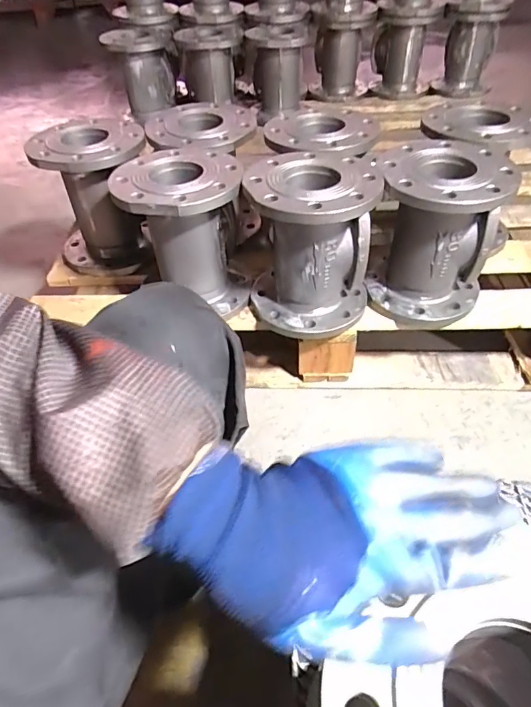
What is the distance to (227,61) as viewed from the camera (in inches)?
50.03

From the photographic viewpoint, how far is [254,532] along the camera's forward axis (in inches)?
9.28

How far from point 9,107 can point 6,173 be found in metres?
0.539

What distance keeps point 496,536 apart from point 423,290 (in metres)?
0.537

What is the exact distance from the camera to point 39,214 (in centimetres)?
147.2

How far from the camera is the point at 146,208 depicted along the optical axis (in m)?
0.618

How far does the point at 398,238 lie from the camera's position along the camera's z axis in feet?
2.423

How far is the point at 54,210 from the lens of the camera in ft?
4.781

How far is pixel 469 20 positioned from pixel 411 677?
158.8cm

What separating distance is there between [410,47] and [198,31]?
628mm

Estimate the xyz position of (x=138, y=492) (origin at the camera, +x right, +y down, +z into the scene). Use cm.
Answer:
(-5.8, 6.4, 21.4)

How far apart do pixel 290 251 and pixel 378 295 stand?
183 millimetres

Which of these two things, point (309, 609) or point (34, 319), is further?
point (34, 319)

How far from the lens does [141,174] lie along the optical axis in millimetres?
666

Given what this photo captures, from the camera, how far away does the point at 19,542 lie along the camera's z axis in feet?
0.932

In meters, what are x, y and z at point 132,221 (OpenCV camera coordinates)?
(-0.257, -0.256, 0.900)

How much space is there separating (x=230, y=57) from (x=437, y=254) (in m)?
0.938

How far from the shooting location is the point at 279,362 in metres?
0.910

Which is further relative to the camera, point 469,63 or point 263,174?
point 469,63

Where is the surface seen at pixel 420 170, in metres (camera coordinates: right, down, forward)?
(0.220, -0.258, 0.657)

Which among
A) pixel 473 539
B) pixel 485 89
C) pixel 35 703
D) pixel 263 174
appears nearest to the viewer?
pixel 473 539

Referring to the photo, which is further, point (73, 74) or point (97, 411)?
point (73, 74)

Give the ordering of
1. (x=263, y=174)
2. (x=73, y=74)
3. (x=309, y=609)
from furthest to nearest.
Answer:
(x=73, y=74) > (x=263, y=174) > (x=309, y=609)
